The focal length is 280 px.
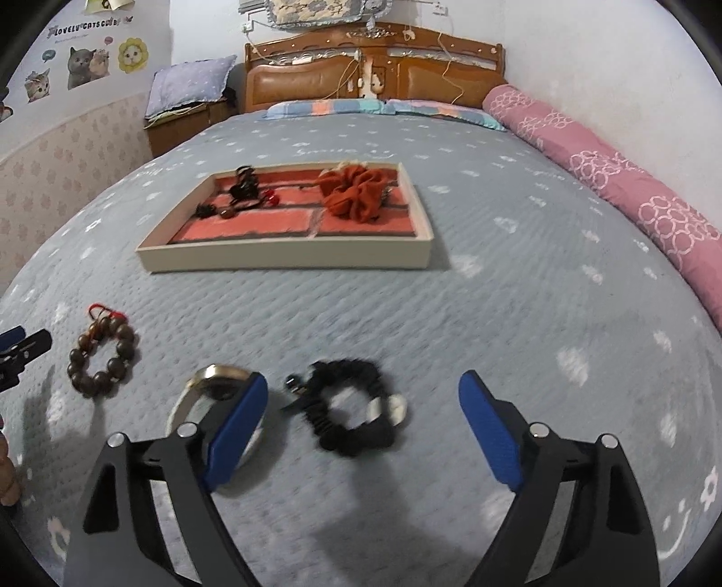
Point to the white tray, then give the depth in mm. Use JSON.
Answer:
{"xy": [289, 259], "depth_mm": 258}

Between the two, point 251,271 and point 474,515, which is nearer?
point 474,515

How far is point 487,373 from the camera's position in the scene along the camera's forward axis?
0.185 metres

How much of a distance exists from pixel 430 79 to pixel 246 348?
1.891 meters

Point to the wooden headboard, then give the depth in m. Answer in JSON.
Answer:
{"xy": [374, 67], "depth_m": 1.332}

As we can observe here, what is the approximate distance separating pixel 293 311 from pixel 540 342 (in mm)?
212

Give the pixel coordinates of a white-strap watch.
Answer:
(211, 398)

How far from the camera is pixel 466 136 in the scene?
88.9 centimetres

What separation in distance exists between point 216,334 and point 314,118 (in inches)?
49.81

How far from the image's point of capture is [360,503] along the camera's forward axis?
0.123 m

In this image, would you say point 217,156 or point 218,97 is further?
point 218,97

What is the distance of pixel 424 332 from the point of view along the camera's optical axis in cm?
21.3

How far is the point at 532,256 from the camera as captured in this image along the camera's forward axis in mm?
291

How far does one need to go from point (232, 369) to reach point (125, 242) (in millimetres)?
368

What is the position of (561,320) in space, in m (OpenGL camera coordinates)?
(0.191, -0.023, -0.217)

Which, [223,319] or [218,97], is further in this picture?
[218,97]

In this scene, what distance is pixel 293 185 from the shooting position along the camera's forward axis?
1.388 feet

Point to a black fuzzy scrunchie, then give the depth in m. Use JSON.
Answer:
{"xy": [352, 406], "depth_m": 0.169}

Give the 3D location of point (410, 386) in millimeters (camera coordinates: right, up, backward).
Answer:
(33, -61, -180)

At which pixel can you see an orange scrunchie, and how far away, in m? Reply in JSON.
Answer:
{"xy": [354, 193], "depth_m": 0.312}

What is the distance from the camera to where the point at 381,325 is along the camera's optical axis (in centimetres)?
21.8

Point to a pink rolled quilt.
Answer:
(622, 190)

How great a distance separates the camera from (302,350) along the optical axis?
0.655 ft
